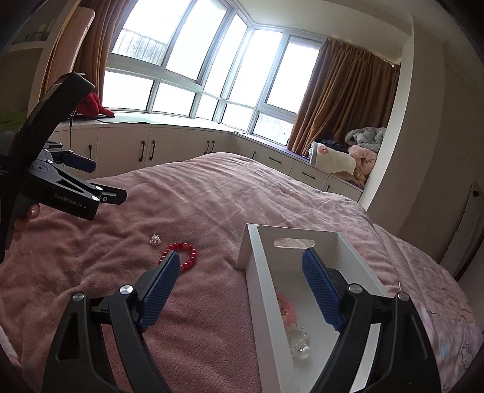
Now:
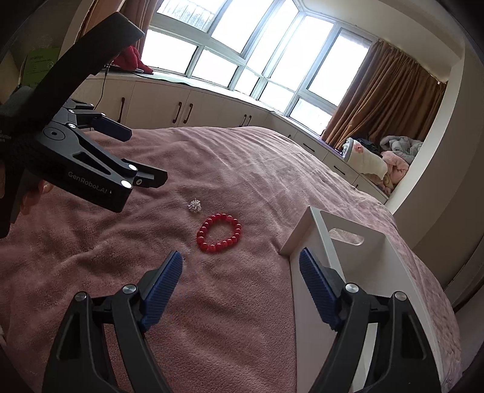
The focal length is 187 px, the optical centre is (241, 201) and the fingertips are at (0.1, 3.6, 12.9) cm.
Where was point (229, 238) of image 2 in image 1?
[186, 262]
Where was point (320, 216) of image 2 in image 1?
[256, 232]
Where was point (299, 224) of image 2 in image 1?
[243, 241]
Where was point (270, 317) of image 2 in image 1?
[226, 323]
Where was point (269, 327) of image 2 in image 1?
[226, 332]
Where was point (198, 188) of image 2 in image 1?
[157, 224]
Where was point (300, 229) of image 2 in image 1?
[245, 246]
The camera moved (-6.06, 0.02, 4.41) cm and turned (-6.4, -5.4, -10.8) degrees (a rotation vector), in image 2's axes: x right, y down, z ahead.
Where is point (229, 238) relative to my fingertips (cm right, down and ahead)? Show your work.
Match in image 1: (186, 262)
Lens distortion: too large to triangulate
Depth ~ 25.4 cm
Right of the camera ~ -1.7 cm
Down from the camera ~ 5.2 cm
Offset = (right, down, depth) - fingertips = (-1.7, 5.2, 25.4) - (0.1, 3.6, 12.9) = (-1.8, 1.6, 12.5) cm
Would the fingertips close on that exact spot? no
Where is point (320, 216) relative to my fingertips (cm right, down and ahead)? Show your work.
Match in image 1: (256, 232)
Lens distortion: too large to triangulate
Depth ~ 22.5 cm
Right of the camera ~ 10.1 cm
Down from the camera ~ 2.0 cm
Offset = (right, down, depth) - fingertips = (10.1, 2.0, 22.5) - (0.1, 3.6, 12.9) = (10.0, -1.6, 9.6) cm
Would the fingertips close on that exact spot? no
